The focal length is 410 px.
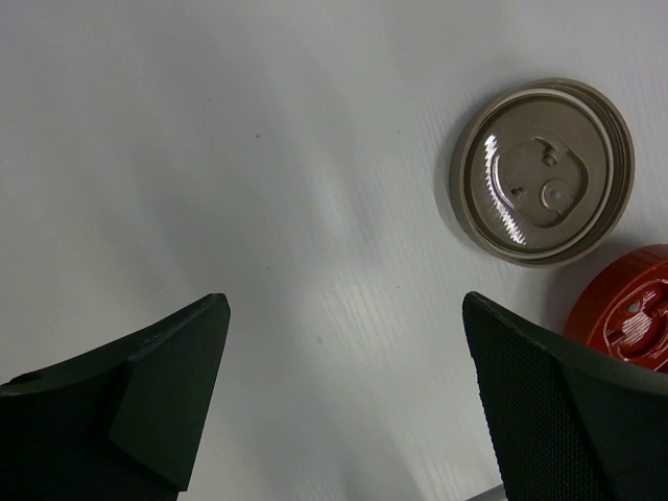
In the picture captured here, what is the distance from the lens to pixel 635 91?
263 mm

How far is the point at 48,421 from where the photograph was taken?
0.201 ft

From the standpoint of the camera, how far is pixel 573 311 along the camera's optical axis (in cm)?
25.6

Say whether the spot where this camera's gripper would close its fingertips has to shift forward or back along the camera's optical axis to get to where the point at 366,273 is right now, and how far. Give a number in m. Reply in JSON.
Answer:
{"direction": "forward", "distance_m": 0.114}

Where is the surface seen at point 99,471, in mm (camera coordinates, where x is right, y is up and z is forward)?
(-45, -41, 75)

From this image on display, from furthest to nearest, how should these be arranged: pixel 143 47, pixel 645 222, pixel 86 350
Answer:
pixel 645 222 > pixel 86 350 > pixel 143 47

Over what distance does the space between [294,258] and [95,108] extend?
0.464ft

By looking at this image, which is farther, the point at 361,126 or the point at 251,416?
the point at 251,416

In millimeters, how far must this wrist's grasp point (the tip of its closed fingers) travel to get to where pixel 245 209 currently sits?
122

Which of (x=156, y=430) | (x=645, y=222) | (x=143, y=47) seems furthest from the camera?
(x=645, y=222)

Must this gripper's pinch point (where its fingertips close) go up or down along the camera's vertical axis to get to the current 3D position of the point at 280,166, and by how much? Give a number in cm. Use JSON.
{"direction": "up", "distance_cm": 7.0}

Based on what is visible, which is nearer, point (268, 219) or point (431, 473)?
point (268, 219)

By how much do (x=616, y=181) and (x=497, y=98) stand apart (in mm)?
98

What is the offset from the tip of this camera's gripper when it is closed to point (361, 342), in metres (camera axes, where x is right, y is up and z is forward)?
(0.014, -0.042, 0.122)

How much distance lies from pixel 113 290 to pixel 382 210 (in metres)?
0.172

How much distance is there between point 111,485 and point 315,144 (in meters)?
0.201

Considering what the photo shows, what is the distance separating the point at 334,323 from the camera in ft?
0.874

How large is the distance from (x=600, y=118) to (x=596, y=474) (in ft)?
0.825

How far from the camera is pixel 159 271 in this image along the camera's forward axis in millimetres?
247

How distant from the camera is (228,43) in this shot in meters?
0.229

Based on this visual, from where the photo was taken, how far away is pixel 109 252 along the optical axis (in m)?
0.242

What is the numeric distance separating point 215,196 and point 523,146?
7.62 inches

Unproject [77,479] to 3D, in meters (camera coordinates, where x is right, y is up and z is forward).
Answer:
(-0.046, -0.040, 0.071)

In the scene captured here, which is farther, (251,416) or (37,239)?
(251,416)

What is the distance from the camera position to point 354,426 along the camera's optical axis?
0.923 ft

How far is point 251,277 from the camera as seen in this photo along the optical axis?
255 millimetres

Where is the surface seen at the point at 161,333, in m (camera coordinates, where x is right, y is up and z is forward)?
(-0.045, -0.021, 0.103)
